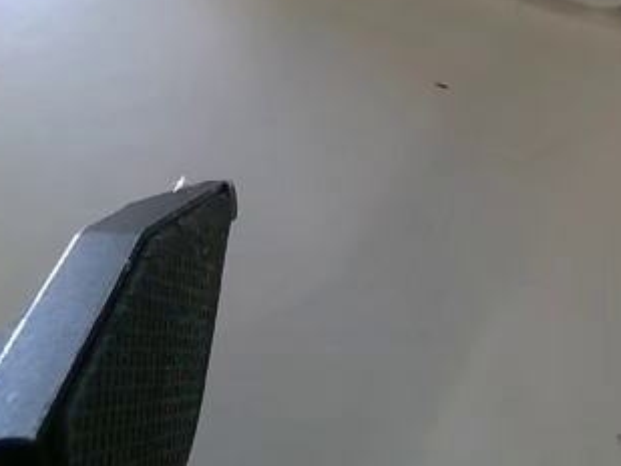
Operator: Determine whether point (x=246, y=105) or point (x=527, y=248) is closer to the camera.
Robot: point (x=527, y=248)
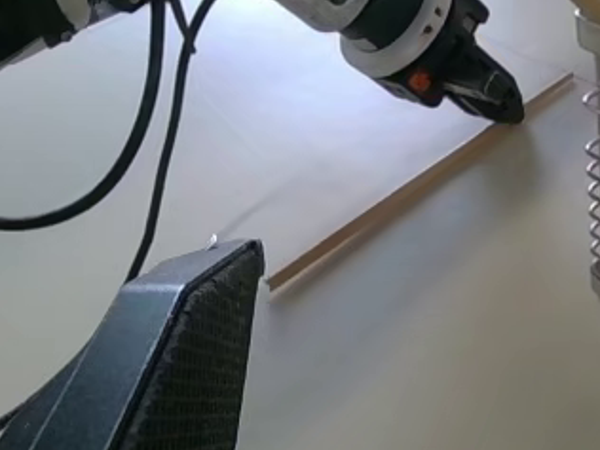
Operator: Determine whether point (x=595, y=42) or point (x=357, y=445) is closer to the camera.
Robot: point (x=595, y=42)
